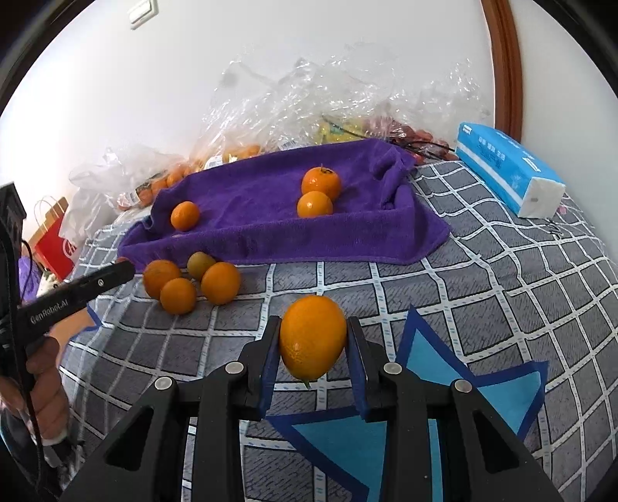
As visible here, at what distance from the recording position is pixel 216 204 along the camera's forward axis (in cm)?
31.7

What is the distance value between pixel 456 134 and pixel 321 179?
0.34 meters

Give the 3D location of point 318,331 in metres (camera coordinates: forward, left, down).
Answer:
(0.095, -0.002, 0.028)

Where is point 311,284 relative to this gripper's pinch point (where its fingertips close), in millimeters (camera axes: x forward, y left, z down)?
(57, 3, -20)

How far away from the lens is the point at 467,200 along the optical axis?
21.7cm

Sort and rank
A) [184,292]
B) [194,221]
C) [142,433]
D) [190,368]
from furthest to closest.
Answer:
[194,221] > [184,292] > [190,368] > [142,433]

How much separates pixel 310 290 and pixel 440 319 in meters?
0.10

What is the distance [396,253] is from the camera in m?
0.18

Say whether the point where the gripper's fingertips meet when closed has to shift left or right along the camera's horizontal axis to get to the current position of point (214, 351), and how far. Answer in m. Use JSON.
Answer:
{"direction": "left", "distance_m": 0.072}

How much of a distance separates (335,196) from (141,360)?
0.798 ft

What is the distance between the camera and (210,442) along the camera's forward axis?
0.04m

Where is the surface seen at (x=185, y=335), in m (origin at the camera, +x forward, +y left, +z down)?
(0.164, 0.103, 0.058)

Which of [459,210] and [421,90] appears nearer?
[459,210]

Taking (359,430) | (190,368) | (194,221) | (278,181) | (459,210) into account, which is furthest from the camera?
(278,181)

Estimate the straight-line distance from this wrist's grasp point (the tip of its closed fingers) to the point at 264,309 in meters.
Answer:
0.06

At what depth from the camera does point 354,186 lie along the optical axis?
278mm

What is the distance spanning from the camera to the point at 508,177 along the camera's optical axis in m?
0.19

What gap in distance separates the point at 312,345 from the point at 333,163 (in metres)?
0.30

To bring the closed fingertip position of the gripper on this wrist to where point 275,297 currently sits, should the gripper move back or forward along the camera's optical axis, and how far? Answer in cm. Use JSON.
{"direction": "forward", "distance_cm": 5.1}

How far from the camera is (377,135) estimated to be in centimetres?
32.8

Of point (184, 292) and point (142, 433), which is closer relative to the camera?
point (142, 433)

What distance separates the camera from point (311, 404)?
11.5 centimetres

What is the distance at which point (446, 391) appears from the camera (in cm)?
6.5

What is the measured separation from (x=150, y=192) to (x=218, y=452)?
1.785ft

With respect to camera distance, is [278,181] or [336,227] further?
[278,181]

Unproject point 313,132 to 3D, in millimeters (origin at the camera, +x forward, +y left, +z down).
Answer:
(356, 0, -218)

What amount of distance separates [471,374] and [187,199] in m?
0.42
